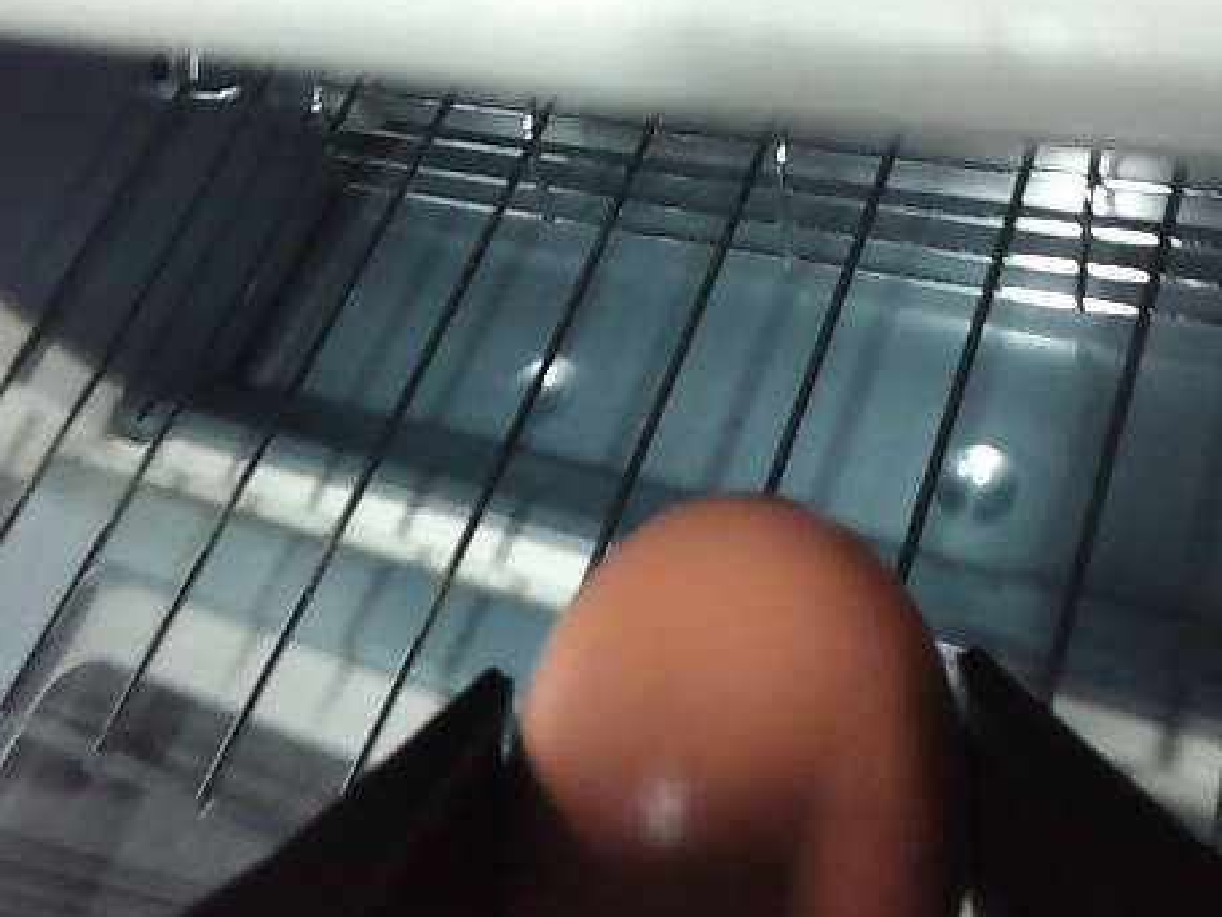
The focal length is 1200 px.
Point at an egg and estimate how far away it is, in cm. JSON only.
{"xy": [740, 840], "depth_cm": 9.2}
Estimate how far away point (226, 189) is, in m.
0.285
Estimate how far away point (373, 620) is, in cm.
28.1
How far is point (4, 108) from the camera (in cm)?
23.5
